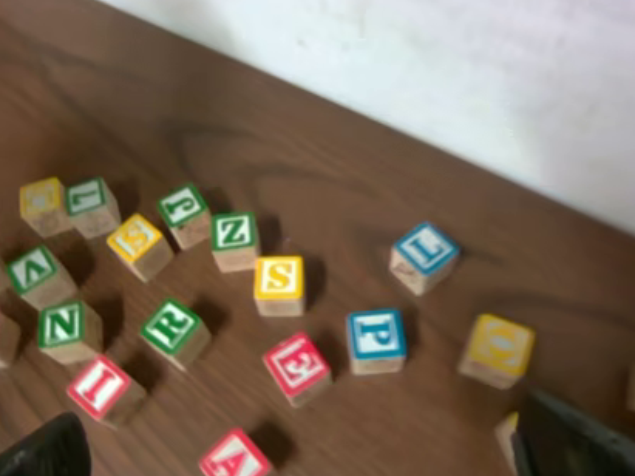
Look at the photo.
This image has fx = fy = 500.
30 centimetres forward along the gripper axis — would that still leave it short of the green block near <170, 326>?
No
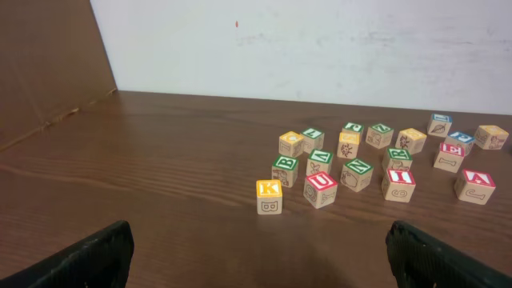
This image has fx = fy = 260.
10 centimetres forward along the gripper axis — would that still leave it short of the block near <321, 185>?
Yes
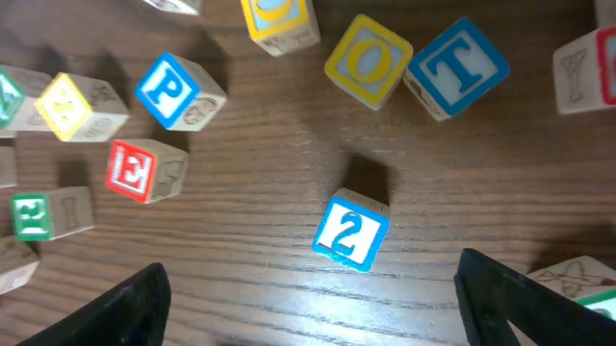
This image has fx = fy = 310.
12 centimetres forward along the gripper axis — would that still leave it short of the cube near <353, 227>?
No
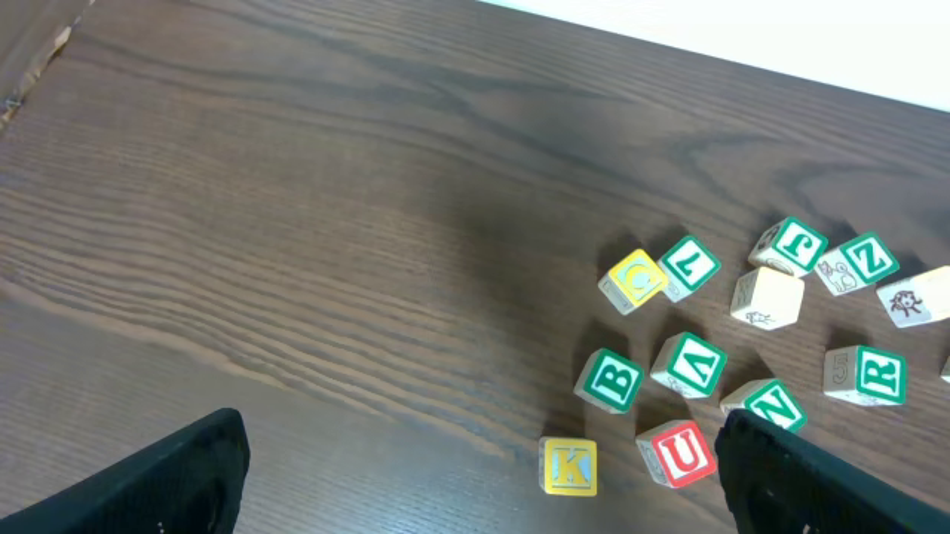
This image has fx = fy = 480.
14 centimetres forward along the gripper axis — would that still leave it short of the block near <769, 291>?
Yes
